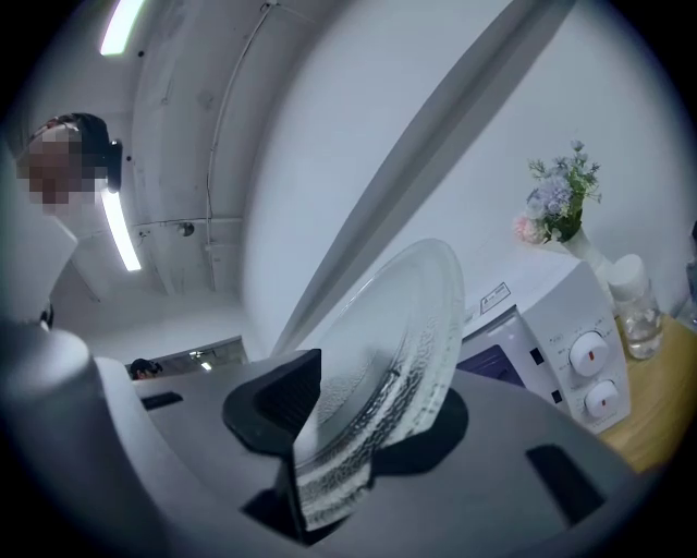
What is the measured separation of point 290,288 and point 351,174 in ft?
2.927

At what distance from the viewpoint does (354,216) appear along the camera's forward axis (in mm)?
718

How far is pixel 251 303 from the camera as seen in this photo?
90.04 inches

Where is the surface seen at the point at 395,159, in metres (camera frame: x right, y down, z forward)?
(0.191, -0.451, 0.552)

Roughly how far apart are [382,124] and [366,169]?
19.4 cm

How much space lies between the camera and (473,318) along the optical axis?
0.190 meters

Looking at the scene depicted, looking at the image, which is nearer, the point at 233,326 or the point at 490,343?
the point at 490,343

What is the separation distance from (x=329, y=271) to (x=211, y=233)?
6.930 feet

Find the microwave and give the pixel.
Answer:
(554, 327)

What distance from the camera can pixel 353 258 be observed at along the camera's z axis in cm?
93.3

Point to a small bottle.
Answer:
[632, 300]

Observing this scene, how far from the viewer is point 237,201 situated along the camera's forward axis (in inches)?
71.49

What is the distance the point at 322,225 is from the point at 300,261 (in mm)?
326

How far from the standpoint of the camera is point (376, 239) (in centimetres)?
80.8

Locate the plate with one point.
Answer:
(403, 327)

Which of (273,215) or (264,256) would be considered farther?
(264,256)

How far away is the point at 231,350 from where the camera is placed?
11.022 feet

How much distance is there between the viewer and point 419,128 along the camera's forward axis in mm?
463

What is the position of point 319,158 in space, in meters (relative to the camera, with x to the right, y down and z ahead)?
(-0.147, -0.629, 0.773)

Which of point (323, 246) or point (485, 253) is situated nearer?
point (485, 253)
